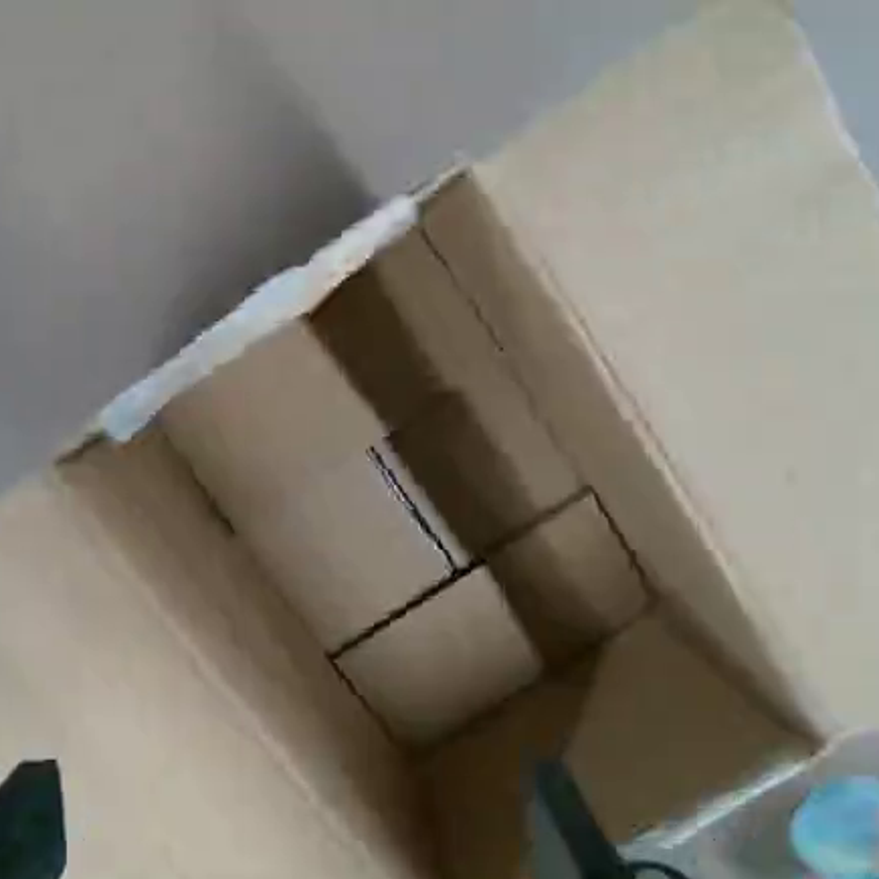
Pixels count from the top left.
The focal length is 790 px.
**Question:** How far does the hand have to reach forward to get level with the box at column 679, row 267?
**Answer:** 0.179 metres

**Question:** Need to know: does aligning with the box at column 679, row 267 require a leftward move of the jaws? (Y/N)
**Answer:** N

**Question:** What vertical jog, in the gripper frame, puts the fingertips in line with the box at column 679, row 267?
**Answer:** up by 0.125 metres

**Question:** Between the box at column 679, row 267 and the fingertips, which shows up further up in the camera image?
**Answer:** the box at column 679, row 267

